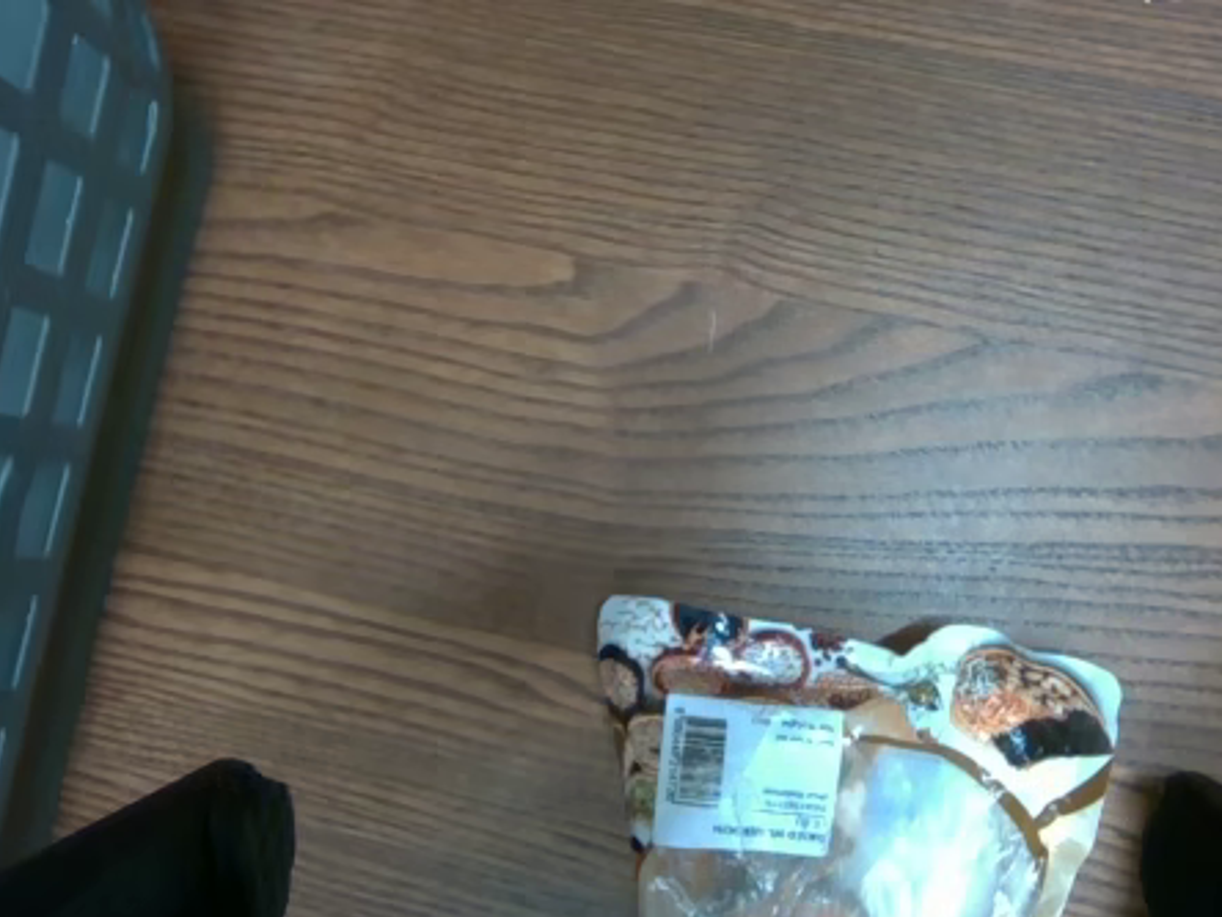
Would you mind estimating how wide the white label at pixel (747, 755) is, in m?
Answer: 0.046m
